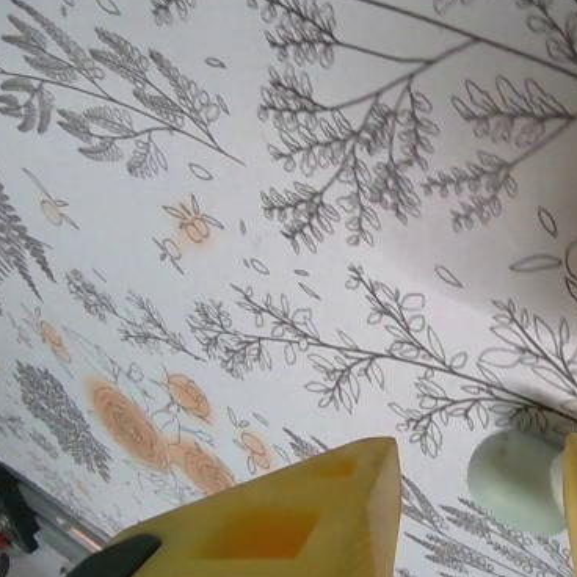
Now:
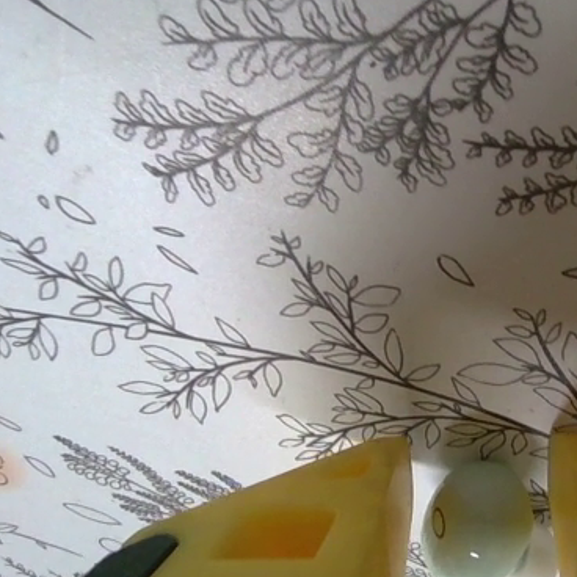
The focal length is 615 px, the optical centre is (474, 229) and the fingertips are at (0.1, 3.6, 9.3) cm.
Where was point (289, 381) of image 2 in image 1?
[387, 375]
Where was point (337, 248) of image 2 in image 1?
[382, 270]
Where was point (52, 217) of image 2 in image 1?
[251, 272]
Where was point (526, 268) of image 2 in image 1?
[487, 268]
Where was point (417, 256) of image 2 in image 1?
[424, 269]
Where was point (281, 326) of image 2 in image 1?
[370, 332]
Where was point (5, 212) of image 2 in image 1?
[233, 272]
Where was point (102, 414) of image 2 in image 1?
[301, 409]
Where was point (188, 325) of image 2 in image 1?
[326, 337]
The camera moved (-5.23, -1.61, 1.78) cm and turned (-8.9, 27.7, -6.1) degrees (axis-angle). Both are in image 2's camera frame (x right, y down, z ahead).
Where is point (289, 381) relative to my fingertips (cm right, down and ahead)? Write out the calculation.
Match in image 1: (387, 375)
Lens distortion: small
With the camera's turn undone = (387, 375) rotated by (8.9, -27.7, 6.1) degrees = (25, 266)
Disparity in x = 25 - 289 = -264 px
Pixels from centre = 25 - 474 = -449 px
Depth = (focal length * move right - pixels from centre * move ahead) / disparity = (615 * (-5.23) - (-449) * 1.78) / (-264) = (-3216.45 - (-799.22)) / (-264) = -2417.23 / (-264) = 9.2 cm
Right of the camera = (x - centre x) * depth / focal length = (289 - 474) * 9.2 / 615 = -2.8 cm
Down from the camera = (y - centre y) * depth / focal length = (381 - 229) * 9.2 / 615 = 2.3 cm
Offset = (right, down, depth) - fingertips = (-2.8, 2.3, 9.2) - (0.1, 3.6, 9.3) = (-2.9, -1.3, -0.1) cm
Between the fingers? maybe
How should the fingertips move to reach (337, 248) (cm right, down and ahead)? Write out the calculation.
Match in image 1: (382, 270)
Lens distortion: small
With the camera's turn undone = (382, 270) rotated by (8.9, -27.7, 6.1) degrees = (23, 140)
Disparity in x = 23 - 337 = -314 px
Pixels from centre = 23 - 474 = -451 px
Depth = (focal length * move right - pixels from centre * move ahead) / disparity = (615 * (-5.23) - (-451) * 1.78) / (-314) = (-3216.45 - (-802.78)) / (-314) = -2413.67 / (-314) = 7.7 cm
Right of the camera = (x - centre x) * depth / focal length = (337 - 474) * 7.7 / 615 = -1.7 cm
Down from the camera = (y - centre y) * depth / focal length = (248 - 229) * 7.7 / 615 = 0.2 cm
Offset = (right, down, depth) - fingertips = (-1.7, 0.2, 7.7) - (0.1, 3.6, 9.3) = (-1.8, -3.4, -1.6) cm
Between the fingers? no
